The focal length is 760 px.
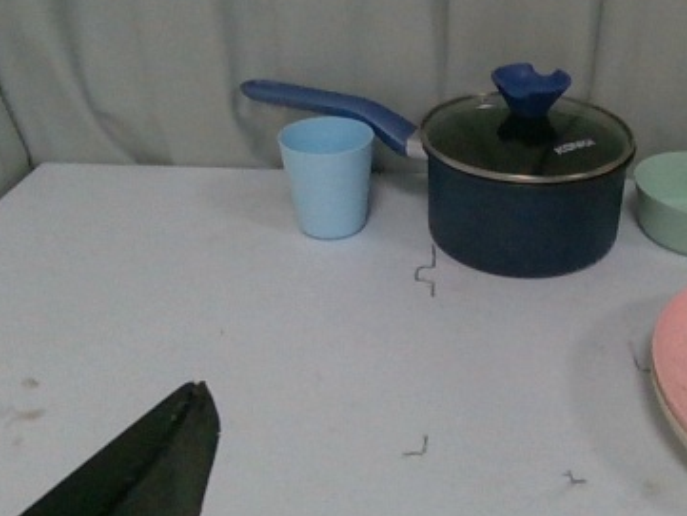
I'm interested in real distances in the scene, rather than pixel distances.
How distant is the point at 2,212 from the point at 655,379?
0.58m

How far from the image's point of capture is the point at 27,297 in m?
0.60

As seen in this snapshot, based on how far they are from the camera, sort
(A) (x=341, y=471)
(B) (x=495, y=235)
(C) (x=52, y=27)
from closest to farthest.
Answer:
(A) (x=341, y=471) < (B) (x=495, y=235) < (C) (x=52, y=27)

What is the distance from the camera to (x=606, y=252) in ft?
1.96

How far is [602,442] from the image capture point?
43.0 centimetres

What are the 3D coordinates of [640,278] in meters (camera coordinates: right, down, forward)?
(0.231, 0.017, 0.570)

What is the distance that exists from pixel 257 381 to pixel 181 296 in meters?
0.12

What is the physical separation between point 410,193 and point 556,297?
0.672 ft

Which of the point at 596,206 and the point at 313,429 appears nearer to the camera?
the point at 313,429

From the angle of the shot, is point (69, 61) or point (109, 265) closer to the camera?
point (109, 265)

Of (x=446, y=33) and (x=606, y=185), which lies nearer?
(x=606, y=185)

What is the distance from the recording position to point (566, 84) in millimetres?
557

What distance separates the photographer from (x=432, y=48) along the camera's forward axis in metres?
0.65

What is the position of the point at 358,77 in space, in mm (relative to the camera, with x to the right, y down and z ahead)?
(14, -160, 671)

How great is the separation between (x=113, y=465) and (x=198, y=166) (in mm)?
709

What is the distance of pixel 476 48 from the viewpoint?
636mm

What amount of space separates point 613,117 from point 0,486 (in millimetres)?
503

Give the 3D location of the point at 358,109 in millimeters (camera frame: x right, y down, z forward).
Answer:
(14, -126, 645)

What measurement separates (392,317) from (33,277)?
0.29 m

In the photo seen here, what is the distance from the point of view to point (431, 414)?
461 millimetres

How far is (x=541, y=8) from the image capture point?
1.998 feet

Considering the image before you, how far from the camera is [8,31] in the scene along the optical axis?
0.70 m

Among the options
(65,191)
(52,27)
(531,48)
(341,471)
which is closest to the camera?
(341,471)
